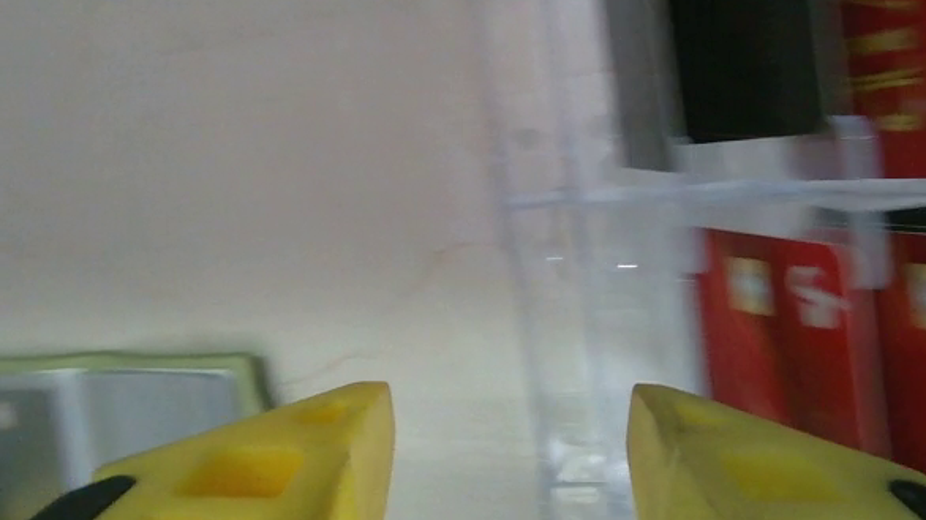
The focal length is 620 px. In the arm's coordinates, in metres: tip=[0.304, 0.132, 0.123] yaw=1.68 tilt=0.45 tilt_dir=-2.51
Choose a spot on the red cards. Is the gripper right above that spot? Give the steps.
Red cards: pixel (917, 335)
Spot straight below the gripper: (588, 271)
Gap right in the image ≈ 0.061 m
Gap up in the image ≈ 0.010 m, ignoring height (the point only appears below the landing spot because of the viewpoint)
Image right, in the arm's axes = (cos(yaw), sin(yaw)) = (cos(1.68), sin(1.68)) = (-0.109, 0.994)
Image up, in the arm's axes = (-sin(yaw), cos(yaw)) = (-0.994, -0.109)
Move = gap right × image right + gap up × image up = 0.061 × (-0.109, 0.994) + 0.010 × (-0.994, -0.109) = (-0.017, 0.060) m
New position = tip + move = (0.304, 0.132) + (-0.017, 0.060) = (0.287, 0.192) m
Distance to move = √((-0.017)² + 0.060²) = 0.062 m
Lined up (within 0.02 m)? 0.062 ≥ 0.02, so no
